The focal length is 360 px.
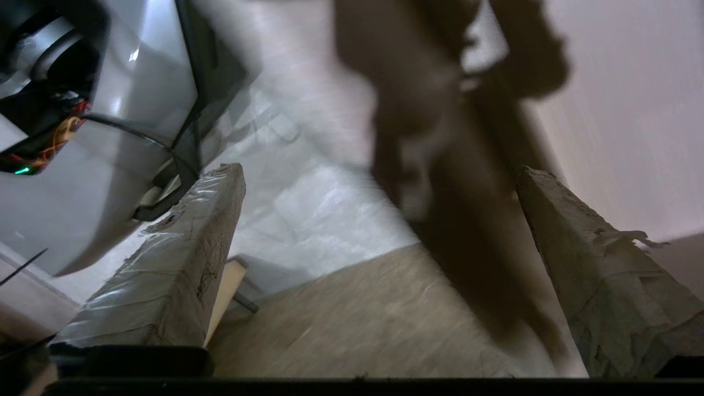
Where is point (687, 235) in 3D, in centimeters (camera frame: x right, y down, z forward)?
(24.8, 2.8, 25.6)

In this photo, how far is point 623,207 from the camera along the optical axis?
253 mm

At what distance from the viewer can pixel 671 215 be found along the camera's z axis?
0.816ft

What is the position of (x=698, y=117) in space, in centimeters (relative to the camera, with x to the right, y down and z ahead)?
(20.6, -4.7, 20.5)

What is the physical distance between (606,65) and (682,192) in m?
0.114

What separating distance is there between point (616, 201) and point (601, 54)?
4.42 inches

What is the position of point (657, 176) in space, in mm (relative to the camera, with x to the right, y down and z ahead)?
(205, -14, 232)

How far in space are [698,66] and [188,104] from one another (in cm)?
37.0

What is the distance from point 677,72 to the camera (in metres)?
0.194

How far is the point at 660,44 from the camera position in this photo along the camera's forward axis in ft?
0.616

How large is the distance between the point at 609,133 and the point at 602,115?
0.015 meters

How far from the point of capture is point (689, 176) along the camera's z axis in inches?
8.98

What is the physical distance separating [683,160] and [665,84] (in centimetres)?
5.9

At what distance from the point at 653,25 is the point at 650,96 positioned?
41 millimetres

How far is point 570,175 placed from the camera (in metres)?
0.245

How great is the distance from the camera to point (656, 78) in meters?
0.197

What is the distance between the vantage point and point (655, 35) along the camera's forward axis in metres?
0.186

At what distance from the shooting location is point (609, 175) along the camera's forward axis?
0.239 meters
